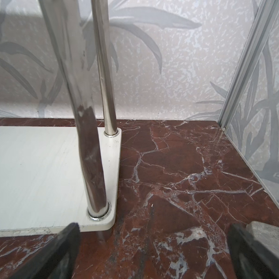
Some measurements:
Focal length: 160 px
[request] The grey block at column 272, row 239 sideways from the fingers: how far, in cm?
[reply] right: 17.4 cm
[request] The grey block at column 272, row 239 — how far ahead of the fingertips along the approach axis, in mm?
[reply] ~83 mm
